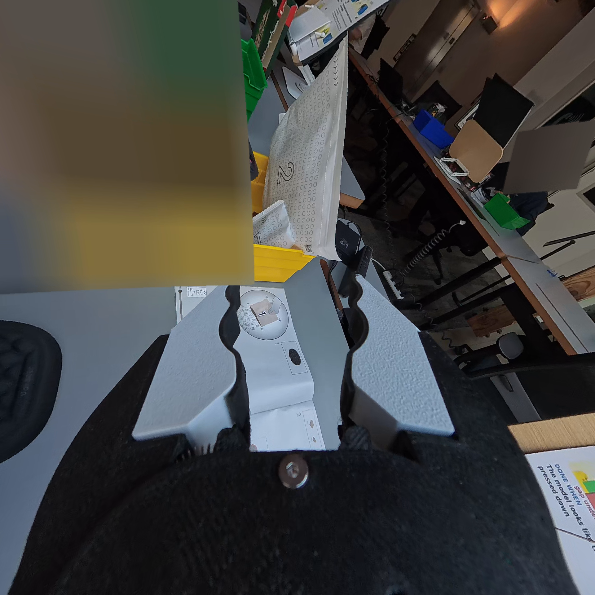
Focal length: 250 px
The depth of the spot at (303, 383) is 14.2 inches.
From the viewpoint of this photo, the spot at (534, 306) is 46.5 inches away.
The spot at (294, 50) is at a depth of 27.1 inches.
